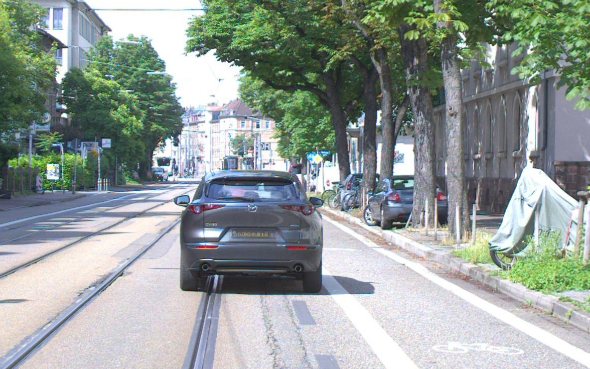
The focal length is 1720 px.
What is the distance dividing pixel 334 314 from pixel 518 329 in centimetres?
204

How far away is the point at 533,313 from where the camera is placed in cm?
2000

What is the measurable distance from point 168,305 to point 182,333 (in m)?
3.30

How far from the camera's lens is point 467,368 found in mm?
13891

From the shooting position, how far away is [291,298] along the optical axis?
20.6 meters

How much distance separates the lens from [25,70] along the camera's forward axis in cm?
7483

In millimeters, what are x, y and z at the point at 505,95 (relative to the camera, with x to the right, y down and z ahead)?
(7252, -3038, 59359)

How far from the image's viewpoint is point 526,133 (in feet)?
179

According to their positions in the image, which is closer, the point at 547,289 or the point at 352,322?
the point at 352,322

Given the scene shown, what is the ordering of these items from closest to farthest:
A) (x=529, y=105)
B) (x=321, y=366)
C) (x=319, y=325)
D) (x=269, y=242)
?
(x=321, y=366)
(x=319, y=325)
(x=269, y=242)
(x=529, y=105)

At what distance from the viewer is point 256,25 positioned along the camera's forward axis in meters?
68.9

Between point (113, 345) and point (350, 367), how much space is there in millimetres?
2520

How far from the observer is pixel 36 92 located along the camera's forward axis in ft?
242

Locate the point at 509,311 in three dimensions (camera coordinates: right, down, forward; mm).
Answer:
(2473, 1453, 19858)

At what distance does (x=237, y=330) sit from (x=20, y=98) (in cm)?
5839

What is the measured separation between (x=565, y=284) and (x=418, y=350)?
6.35 metres

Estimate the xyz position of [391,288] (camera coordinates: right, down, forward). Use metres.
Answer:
(1.29, 1.39, 23.08)

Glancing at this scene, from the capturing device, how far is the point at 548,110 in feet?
168

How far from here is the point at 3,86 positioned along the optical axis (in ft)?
240

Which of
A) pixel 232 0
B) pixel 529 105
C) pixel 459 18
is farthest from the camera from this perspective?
pixel 232 0

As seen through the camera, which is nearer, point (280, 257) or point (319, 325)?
point (319, 325)

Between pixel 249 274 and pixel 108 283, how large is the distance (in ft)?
9.81

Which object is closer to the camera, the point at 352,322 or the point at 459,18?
the point at 352,322
